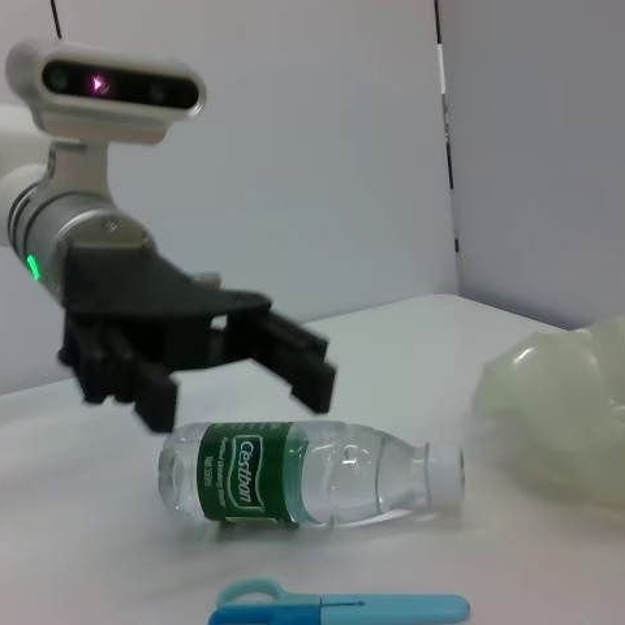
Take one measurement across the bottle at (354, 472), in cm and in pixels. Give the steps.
Actual size ≈ 17.8 cm
Opposite edges: (159, 472), (462, 472)
Size in pixels = 462 − 159 = 303 px
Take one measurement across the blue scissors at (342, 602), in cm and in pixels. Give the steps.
Actual size ≈ 12.6 cm
Opposite edges: (218, 602), (468, 602)
Size in pixels = 468 − 218 = 250 px
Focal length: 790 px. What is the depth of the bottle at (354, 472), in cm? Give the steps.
Depth = focal length × actual size / size in pixels = 790 × 17.8 / 303 = 46.4 cm
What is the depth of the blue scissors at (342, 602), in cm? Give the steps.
Depth = focal length × actual size / size in pixels = 790 × 12.6 / 250 = 39.8 cm
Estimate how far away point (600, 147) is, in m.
0.665
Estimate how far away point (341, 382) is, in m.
0.705
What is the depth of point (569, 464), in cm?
44.3
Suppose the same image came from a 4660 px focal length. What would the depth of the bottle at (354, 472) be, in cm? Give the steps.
Depth = focal length × actual size / size in pixels = 4660 × 17.8 / 303 = 273.8 cm
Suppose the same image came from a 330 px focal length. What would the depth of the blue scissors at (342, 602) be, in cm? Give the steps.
Depth = focal length × actual size / size in pixels = 330 × 12.6 / 250 = 16.6 cm
